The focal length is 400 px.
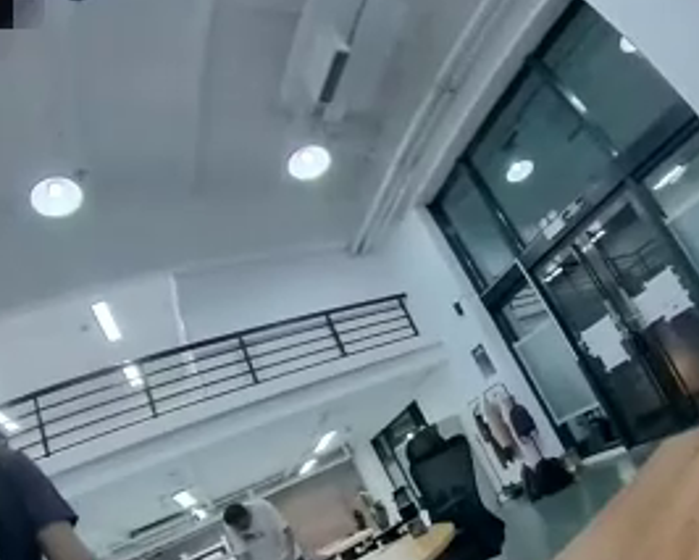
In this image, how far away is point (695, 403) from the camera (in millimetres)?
2461

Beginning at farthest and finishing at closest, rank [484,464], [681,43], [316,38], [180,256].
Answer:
1. [180,256]
2. [484,464]
3. [316,38]
4. [681,43]

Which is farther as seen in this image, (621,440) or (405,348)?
(405,348)

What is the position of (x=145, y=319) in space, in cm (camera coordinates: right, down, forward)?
(-271.4, 41.9, 541.4)

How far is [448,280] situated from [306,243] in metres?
2.25

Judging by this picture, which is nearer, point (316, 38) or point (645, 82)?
point (645, 82)

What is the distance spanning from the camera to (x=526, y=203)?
4.18 meters

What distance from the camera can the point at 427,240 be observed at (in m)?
5.26

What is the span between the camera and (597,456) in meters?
3.46

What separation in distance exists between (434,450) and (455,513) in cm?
38.6

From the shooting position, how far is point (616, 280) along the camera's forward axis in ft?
10.47

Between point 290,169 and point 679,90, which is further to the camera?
point 290,169

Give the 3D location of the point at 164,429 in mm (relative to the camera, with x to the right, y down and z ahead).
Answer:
(-1838, 1319, 3717)

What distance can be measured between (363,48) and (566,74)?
6.464ft

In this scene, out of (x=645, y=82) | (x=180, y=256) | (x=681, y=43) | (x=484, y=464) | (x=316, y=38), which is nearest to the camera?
(x=681, y=43)

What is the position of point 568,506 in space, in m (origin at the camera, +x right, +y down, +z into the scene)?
(1.805, 1.913, 2.651)

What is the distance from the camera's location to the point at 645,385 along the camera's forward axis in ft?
9.60

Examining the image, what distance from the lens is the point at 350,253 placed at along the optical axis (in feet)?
20.23

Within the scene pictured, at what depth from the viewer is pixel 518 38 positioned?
11.672ft

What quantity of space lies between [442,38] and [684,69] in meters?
2.51

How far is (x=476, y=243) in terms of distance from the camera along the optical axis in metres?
4.95

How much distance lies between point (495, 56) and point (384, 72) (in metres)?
1.26

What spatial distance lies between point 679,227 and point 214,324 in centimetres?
504.1
